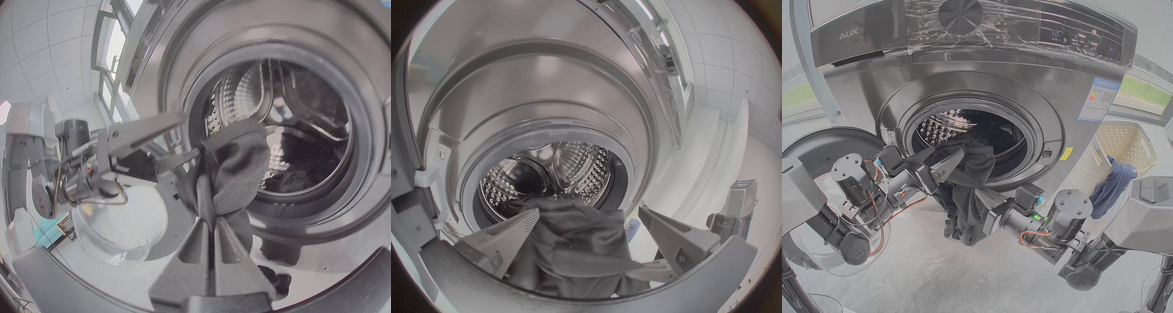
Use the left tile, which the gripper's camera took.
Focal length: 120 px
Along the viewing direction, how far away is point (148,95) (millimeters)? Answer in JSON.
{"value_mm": 255}
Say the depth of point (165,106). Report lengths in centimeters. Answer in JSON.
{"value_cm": 25.4}
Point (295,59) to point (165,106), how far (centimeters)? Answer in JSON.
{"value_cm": 24.1}
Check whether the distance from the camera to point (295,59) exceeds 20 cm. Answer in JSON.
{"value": false}
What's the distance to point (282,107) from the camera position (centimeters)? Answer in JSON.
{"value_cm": 31.1}
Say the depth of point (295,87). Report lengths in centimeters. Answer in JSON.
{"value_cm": 26.0}
